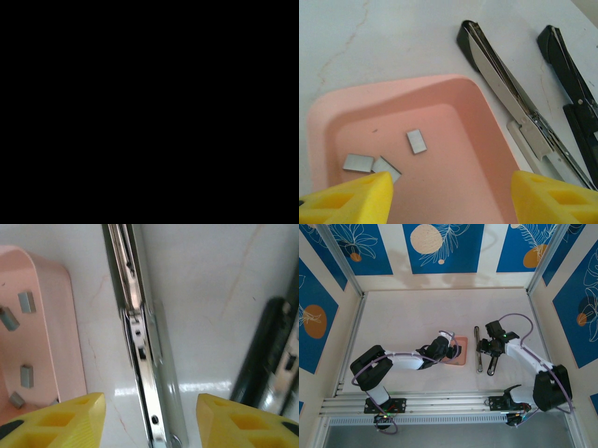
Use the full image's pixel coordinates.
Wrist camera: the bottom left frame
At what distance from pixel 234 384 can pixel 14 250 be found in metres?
0.195

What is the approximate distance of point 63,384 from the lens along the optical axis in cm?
15.0

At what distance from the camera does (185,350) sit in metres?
0.154

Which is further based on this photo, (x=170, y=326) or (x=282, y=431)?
(x=170, y=326)

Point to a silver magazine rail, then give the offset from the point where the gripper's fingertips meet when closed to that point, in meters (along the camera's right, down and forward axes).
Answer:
(140, 341), offset (-0.007, -0.030, 0.040)

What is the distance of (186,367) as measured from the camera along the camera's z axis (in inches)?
6.17

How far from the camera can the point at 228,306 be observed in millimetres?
137

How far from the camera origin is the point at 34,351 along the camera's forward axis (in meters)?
0.200

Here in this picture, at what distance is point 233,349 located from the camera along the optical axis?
0.143m

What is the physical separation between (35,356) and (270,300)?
0.747 ft

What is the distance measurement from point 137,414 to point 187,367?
0.239 feet

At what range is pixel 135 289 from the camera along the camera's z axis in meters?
0.127

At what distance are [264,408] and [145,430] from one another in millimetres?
87

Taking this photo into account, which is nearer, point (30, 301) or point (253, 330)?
point (253, 330)

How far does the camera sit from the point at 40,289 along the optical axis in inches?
5.06

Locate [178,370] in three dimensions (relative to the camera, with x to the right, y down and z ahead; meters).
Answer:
(0.026, 0.030, 0.160)

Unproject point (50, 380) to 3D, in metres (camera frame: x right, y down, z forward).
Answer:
(-0.109, 0.050, 0.202)

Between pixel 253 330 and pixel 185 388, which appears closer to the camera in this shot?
pixel 253 330
